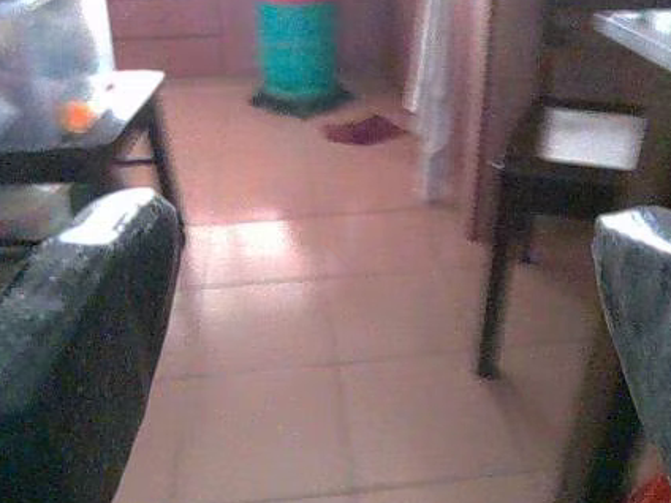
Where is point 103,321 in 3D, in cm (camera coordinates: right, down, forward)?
(-2.6, 0.8, 7.3)

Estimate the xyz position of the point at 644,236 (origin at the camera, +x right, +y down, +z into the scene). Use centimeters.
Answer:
(4.3, -0.2, 8.7)

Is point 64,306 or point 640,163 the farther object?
point 640,163

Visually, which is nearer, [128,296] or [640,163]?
[128,296]

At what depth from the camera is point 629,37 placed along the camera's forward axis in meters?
0.539

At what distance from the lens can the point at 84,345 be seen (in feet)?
0.226

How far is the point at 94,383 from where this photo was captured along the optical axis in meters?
0.072

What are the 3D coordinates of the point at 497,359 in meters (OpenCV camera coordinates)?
(0.298, 0.198, 1.188)

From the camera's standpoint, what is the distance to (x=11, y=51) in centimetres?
96.6

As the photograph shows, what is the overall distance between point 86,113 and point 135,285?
116.4 cm

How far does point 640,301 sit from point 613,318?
12mm

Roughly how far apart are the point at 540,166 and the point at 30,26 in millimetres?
805

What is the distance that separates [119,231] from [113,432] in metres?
0.024

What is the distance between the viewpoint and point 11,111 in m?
1.020

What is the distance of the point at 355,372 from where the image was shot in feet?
3.904

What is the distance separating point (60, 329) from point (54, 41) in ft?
3.775

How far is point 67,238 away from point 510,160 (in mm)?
939

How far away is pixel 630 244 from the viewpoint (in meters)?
0.089

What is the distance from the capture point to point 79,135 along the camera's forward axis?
1.096 m

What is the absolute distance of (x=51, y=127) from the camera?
105.3cm
